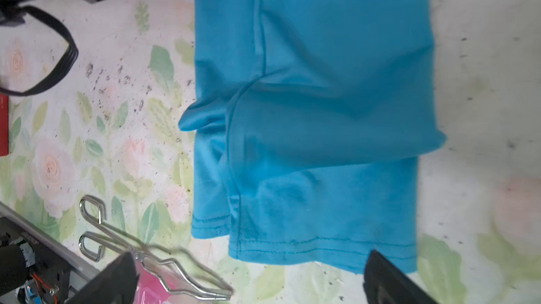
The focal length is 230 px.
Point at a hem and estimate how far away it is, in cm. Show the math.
Position in the image: (319, 242)
Edges: (229, 250), (416, 259)
Size in the image = √((416 - 229)² + (259 - 250)²) = 187 px
Real size ≈ 13.6 cm
Distance = focal length · real size / size in the image = 230 · 13.6 / 187 = 16.7 cm
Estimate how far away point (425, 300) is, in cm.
6.8
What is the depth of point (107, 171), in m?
0.293
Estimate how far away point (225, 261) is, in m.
0.229
